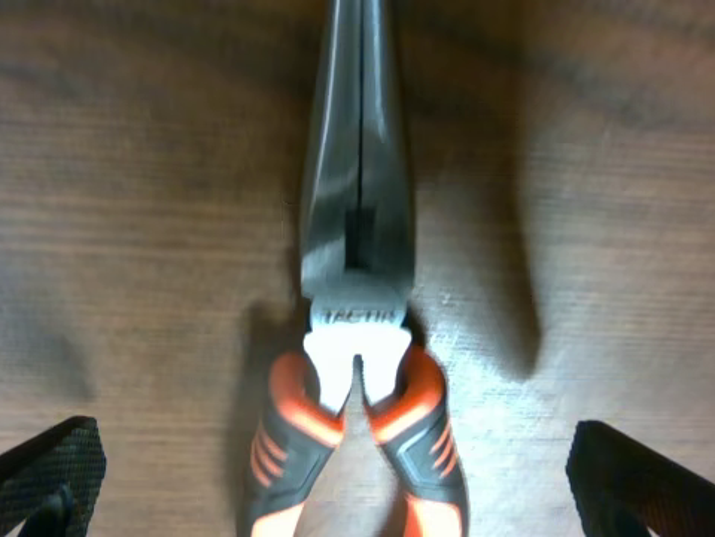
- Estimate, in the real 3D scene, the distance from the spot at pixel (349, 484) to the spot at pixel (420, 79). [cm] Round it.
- Around 10 cm
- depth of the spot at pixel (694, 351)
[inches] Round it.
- Around 4 in
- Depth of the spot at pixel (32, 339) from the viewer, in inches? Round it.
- Around 4 in
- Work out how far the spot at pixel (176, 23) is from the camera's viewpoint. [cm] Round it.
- Around 7 cm
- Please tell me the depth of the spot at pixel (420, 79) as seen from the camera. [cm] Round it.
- Around 8 cm
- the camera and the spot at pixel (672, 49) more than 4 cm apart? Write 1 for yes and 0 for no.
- 1
